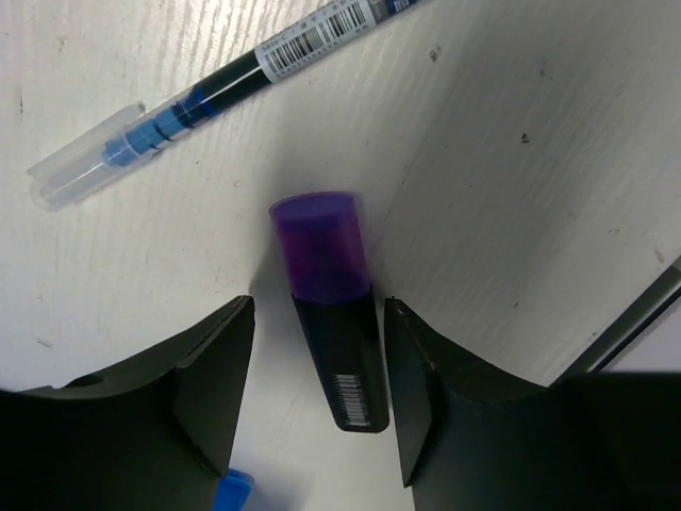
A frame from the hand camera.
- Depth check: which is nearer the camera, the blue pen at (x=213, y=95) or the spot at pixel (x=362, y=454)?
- The blue pen at (x=213, y=95) is nearer.
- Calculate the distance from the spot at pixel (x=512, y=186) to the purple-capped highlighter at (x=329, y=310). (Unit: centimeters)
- Somewhere around 6.8 cm.
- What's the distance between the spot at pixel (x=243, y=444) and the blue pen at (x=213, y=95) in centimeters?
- 16.4 cm or so.
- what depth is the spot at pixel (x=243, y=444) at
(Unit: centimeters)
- 20.5 cm from the camera.
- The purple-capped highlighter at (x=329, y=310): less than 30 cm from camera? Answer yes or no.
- Yes.
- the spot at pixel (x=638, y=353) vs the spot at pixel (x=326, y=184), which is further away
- The spot at pixel (x=638, y=353) is the farther one.
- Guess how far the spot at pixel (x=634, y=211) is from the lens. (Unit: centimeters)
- Estimated at 12.7 cm.
